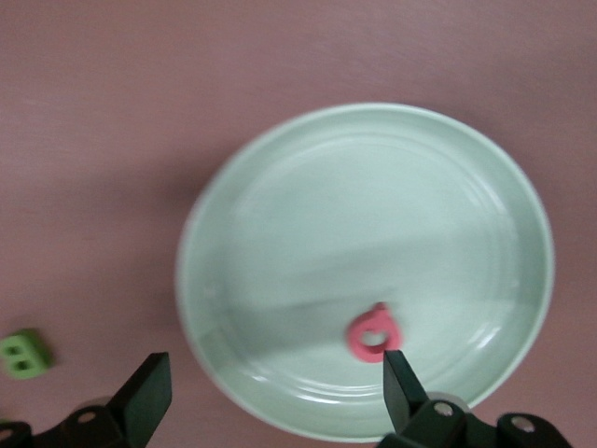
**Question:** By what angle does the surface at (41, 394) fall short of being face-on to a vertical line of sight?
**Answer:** 0 deg

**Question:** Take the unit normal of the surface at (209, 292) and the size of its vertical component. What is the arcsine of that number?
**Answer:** 41 deg

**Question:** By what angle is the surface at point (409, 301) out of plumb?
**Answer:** 89 deg

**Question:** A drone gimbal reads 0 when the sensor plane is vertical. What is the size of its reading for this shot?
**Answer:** 74 deg

